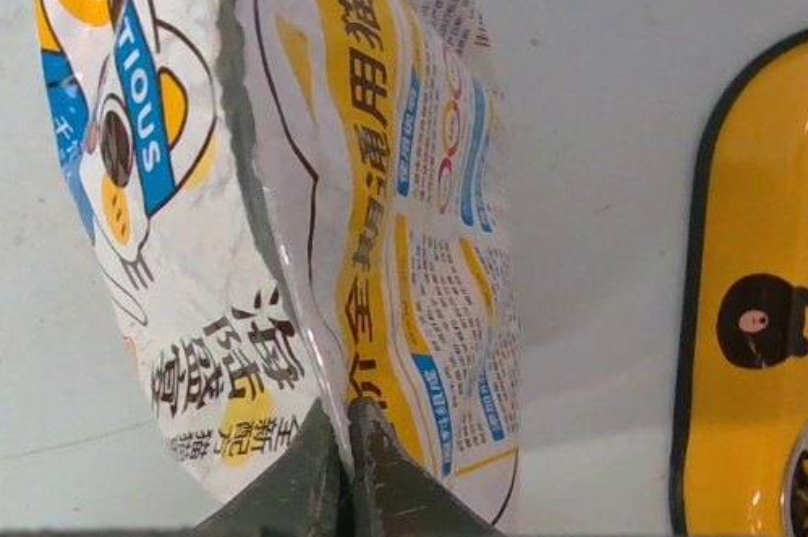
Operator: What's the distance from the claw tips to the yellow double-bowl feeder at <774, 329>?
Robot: 307 mm
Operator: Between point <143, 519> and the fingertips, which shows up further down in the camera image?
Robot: point <143, 519>
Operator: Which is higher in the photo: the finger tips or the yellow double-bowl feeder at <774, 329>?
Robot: the yellow double-bowl feeder at <774, 329>
